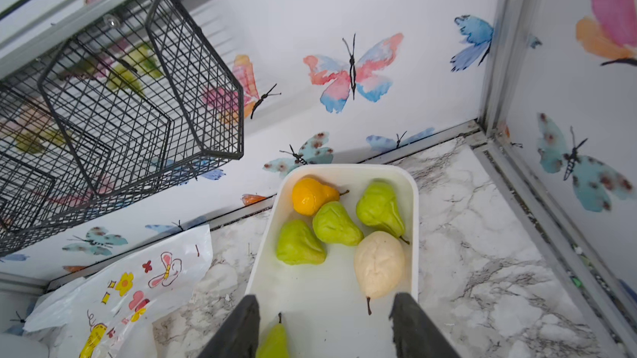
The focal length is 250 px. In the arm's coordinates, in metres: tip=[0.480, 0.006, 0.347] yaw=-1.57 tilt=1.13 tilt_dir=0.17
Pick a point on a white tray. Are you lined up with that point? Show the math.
White tray: pixel (341, 341)
Where the gripper would land if it went straight down: (399, 352)
Offset right in the image: about -0.082 m
Offset up in the image: about 0.013 m
Image right, in the arm's axes = (cos(yaw), sin(yaw)) = (cos(-1.57), sin(-1.57)) = (0.001, -1.000)
Image up, in the arm's axes = (-sin(yaw), cos(yaw)) = (1.000, 0.001)
Move = offset right * image right + offset up * image up = -0.082 * (0.001, -1.000) + 0.013 * (1.000, 0.001) = (0.013, 0.082) m
Goal = tip + move = (0.480, 0.006) + (0.013, 0.082) = (0.493, 0.088) m
Distance to move = sqrt(0.013^2 + 0.082^2) = 0.083 m
Lined up (within 0.02 m)? 0.083 >= 0.02, so no
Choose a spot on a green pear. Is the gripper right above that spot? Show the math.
Green pear: pixel (300, 248)
Where the gripper would land if it went straight down: (399, 352)
Offset right in the image: about -0.130 m
Offset up in the image: about 0.130 m
Image right, in the arm's axes = (cos(yaw), sin(yaw)) = (cos(-1.57), sin(-1.57)) = (0.001, -1.000)
Image up, in the arm's axes = (-sin(yaw), cos(yaw)) = (1.000, 0.001)
Move = offset right * image right + offset up * image up = -0.130 * (0.001, -1.000) + 0.130 * (1.000, 0.001) = (0.130, 0.130) m
Goal = tip + move = (0.480, 0.006) + (0.130, 0.130) = (0.610, 0.136) m
Distance to move = sqrt(0.130^2 + 0.130^2) = 0.184 m
Lined up (within 0.02 m)? 0.184 >= 0.02, so no
